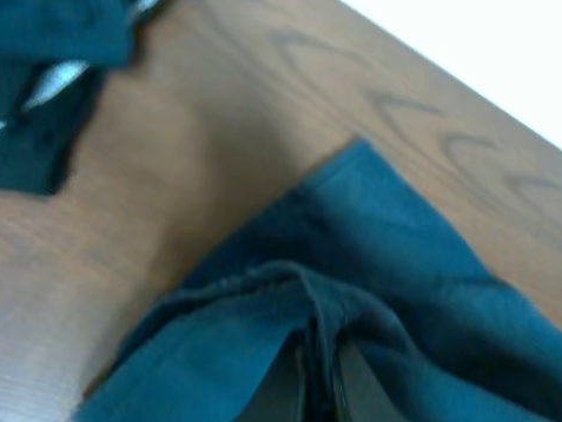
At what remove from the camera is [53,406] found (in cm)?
22.0

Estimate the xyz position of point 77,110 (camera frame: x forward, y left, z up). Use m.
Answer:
(0.250, 0.126, 0.063)

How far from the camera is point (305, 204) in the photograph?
30.2 cm

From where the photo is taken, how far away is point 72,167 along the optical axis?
0.847ft

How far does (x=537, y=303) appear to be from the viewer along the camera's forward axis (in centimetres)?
38.5

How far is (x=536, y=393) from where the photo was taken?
31.4 cm

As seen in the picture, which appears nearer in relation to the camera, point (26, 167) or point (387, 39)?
point (26, 167)

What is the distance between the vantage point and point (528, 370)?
31.6cm

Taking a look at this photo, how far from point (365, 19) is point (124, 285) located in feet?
1.16

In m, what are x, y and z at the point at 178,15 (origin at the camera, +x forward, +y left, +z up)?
(0.320, 0.083, 0.159)

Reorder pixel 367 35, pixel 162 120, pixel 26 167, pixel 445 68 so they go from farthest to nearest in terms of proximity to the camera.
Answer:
1. pixel 445 68
2. pixel 367 35
3. pixel 162 120
4. pixel 26 167

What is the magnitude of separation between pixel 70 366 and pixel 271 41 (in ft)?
0.96

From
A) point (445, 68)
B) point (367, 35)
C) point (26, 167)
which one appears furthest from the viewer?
point (445, 68)

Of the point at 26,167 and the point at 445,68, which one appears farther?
the point at 445,68

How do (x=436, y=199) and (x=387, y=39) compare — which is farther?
(x=387, y=39)

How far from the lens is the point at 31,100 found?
23.0cm

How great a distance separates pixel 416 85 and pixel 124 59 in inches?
11.86

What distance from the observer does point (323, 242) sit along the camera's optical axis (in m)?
0.30

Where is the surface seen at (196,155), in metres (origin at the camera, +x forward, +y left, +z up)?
(0.292, 0.062, 0.041)

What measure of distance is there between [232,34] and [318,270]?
0.702ft

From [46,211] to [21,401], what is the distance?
0.345 feet

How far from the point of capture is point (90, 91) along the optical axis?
10.38 inches

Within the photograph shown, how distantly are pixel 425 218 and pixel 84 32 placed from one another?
0.29 meters
